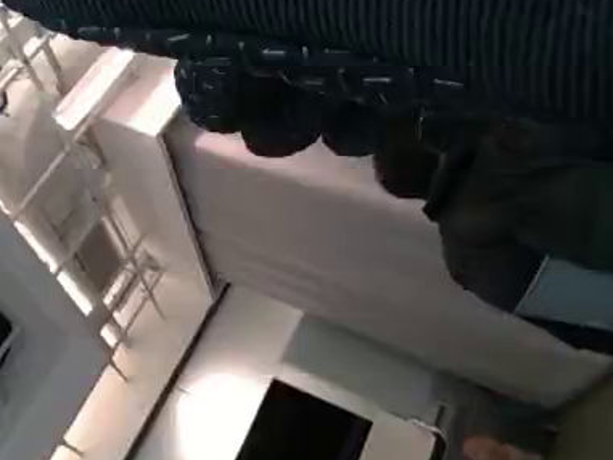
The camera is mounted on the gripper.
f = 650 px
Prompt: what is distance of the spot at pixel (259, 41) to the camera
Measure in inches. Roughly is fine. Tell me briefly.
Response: The z-distance from the camera to the spot at pixel (259, 41) is 3 inches.

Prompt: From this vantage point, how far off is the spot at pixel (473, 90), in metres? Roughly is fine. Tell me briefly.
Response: The distance from the camera to the spot at pixel (473, 90) is 0.06 metres.

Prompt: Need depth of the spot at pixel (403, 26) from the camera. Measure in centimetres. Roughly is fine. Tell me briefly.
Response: The camera sees the spot at pixel (403, 26) at a depth of 6 centimetres.

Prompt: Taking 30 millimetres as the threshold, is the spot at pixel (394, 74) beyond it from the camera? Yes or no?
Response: Yes

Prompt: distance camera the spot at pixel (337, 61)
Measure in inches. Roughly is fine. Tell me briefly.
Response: The distance between the lens and the spot at pixel (337, 61) is 3 inches.

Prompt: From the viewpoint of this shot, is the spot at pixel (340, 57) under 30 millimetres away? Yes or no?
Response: No

